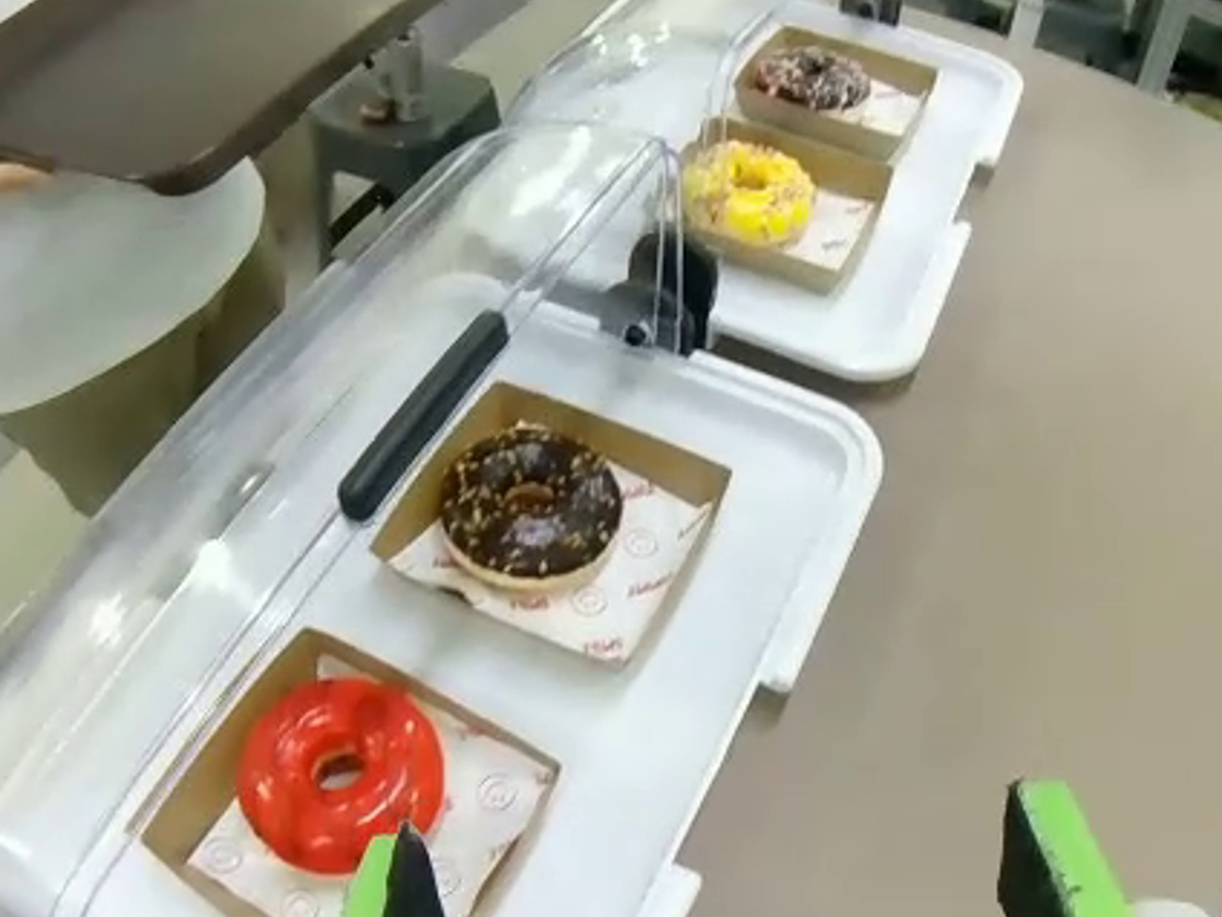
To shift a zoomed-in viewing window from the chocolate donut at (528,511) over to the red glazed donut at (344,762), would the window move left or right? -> Left.
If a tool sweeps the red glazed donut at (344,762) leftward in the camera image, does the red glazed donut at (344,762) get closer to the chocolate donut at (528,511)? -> No.
